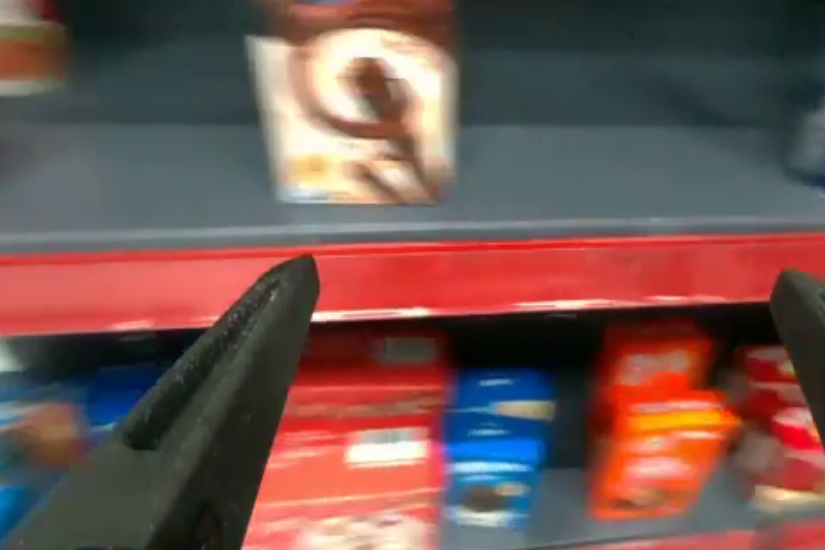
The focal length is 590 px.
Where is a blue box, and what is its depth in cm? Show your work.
Position in the image: (500, 416)
Opposite edges: (487, 525), (504, 370)
Span in pixels = √((504 − 487)² + (525 − 370)²) = 156 px
Physical span ≈ 16.6 cm
Depth = focal length × physical span / span in pixels = 590 × 16.6 / 156 = 62.8 cm
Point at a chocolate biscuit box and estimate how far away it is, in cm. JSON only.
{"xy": [352, 59], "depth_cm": 27.3}
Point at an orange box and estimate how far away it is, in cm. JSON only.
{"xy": [663, 447], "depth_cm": 57.5}
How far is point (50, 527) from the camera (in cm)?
6.7
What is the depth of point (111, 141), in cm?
35.7
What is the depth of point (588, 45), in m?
0.532
